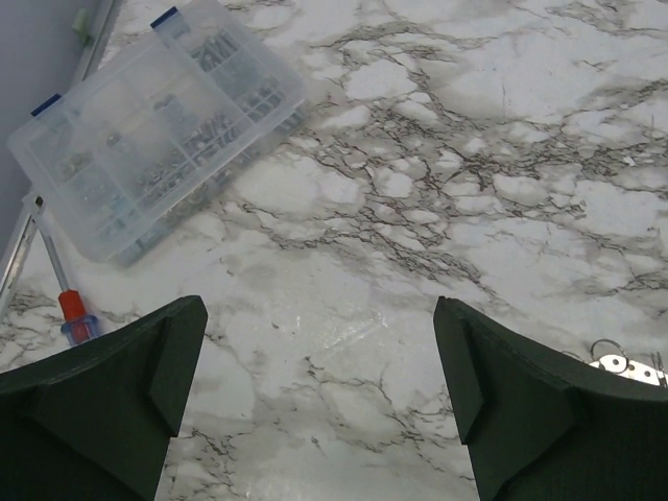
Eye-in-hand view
Need the closer of point [80, 75] and point [331, 297] to the camera.
point [331, 297]
What's the range from the camera to point [147, 337], in centimetres?
10.6
How far away does point [506, 109] sit from the point where this was shot, in centimetres?
32.4
